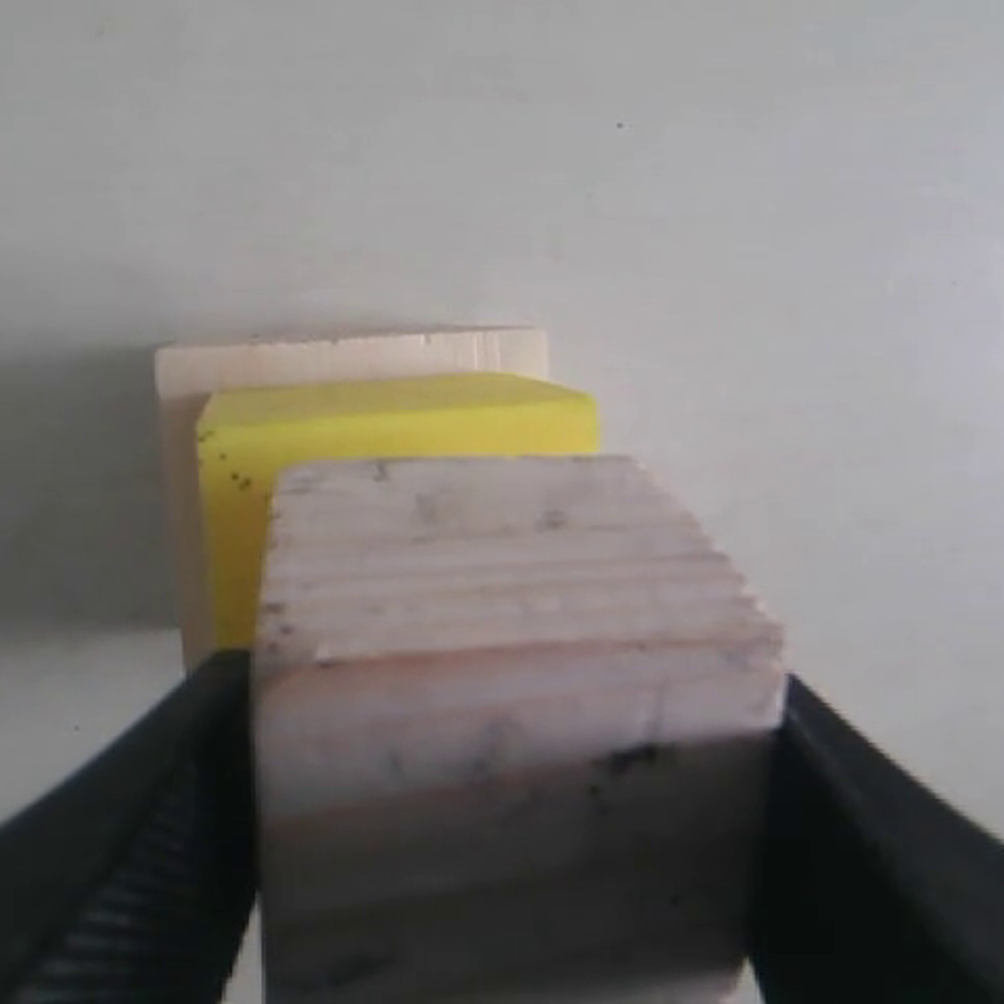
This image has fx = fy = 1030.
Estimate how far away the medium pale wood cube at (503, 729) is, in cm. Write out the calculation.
Physical size: about 4.8 cm
Edges: (254, 733), (774, 726)
Size in pixels = sqrt((774 - 254)^2 + (733 - 726)^2) = 520 px
Depth = focal length * physical size / size in pixels = 1030 * 4.8 / 520 = 9.5 cm
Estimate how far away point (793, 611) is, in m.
0.333
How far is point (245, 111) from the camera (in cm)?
27.3
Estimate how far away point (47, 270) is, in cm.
26.6
